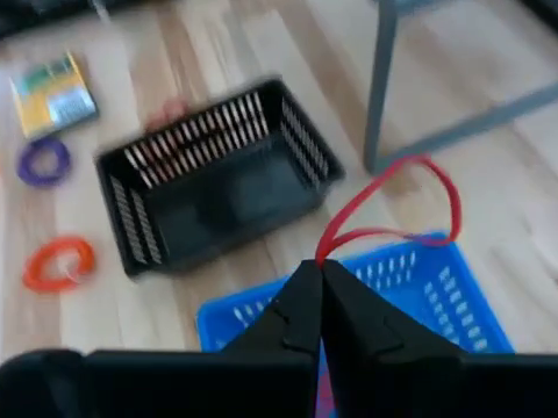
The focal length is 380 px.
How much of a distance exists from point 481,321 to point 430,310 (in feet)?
0.163

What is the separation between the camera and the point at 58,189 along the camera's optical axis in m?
0.343

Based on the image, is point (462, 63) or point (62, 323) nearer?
point (62, 323)

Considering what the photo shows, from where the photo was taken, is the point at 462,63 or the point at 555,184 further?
the point at 462,63

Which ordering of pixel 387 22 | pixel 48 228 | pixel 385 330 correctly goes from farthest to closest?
pixel 48 228, pixel 387 22, pixel 385 330

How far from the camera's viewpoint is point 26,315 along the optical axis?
0.949 ft

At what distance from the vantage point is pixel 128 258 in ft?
0.795

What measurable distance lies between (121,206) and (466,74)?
0.322m

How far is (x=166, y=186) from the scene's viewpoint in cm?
32.3

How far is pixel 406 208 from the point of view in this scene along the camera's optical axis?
11.46 inches

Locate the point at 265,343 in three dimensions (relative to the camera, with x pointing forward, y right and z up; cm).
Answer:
(6.0, -0.2, -2.1)

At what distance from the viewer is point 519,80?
335 millimetres

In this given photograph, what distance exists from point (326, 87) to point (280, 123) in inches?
2.93

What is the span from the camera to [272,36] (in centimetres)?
40.6

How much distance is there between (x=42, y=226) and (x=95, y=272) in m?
0.074

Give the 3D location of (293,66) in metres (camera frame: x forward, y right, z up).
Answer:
(0.380, 0.015, 0.144)

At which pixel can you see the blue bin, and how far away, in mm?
[422,292], 252 mm

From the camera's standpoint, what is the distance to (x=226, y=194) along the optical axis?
31.6 cm
